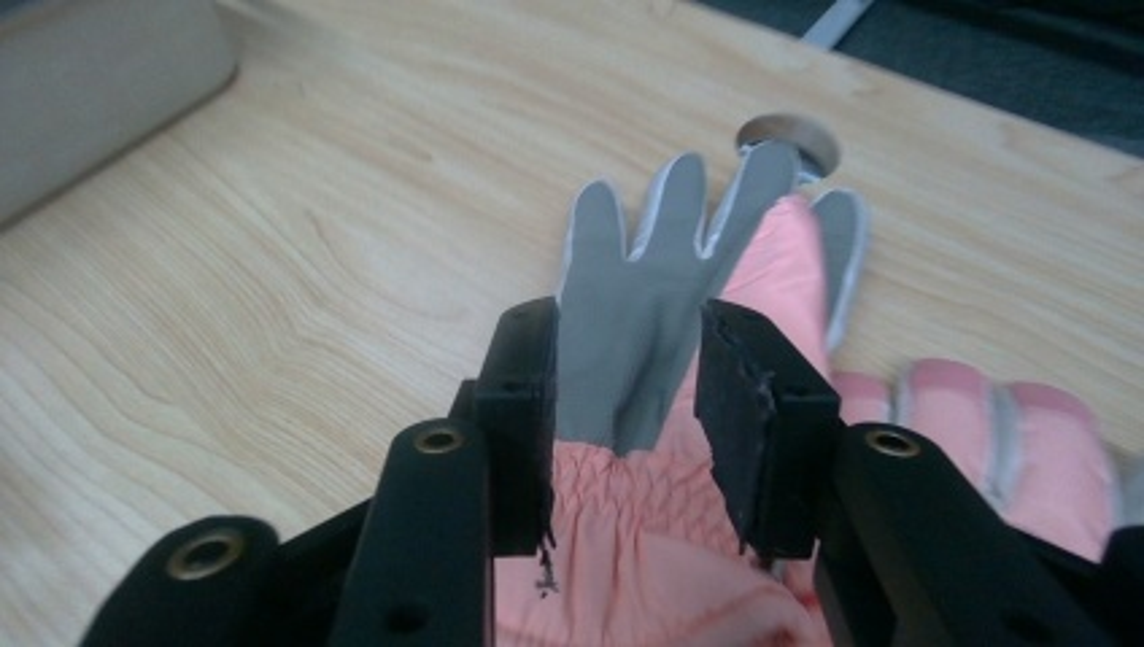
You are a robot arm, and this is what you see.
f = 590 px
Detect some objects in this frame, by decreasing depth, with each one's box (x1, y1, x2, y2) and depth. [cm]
1. gray box: [0, 0, 237, 221], 26.0 cm
2. pink and gray glove: [782, 359, 1122, 631], 16.6 cm
3. pink and gray glove: [496, 146, 866, 647], 14.6 cm
4. round metal object: [413, 429, 464, 453], 8.9 cm
5. round metal object: [866, 429, 920, 458], 8.7 cm
6. round metal object: [167, 528, 246, 582], 7.0 cm

